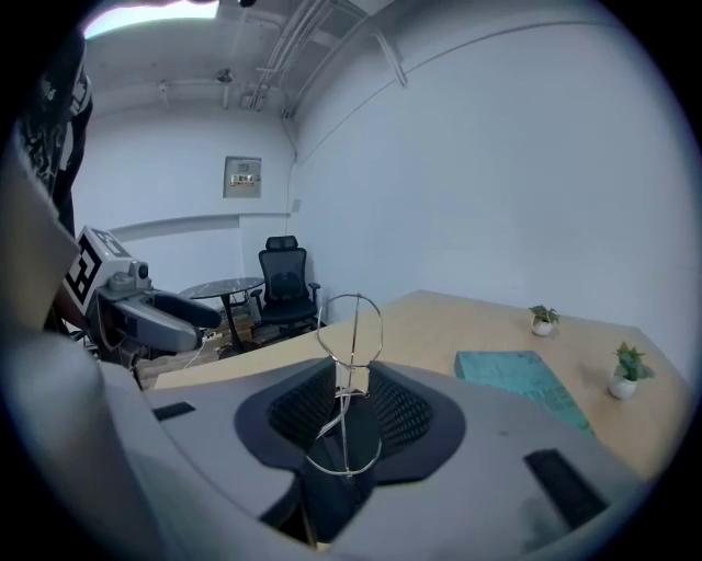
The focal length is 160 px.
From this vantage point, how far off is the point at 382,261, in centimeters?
about 108.0 cm

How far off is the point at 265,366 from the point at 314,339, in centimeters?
about 14.3 cm

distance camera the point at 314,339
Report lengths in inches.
about 16.4 in

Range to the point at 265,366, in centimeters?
about 30.3 cm

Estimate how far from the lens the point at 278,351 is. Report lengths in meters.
about 0.359 m

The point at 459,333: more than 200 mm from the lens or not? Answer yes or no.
yes

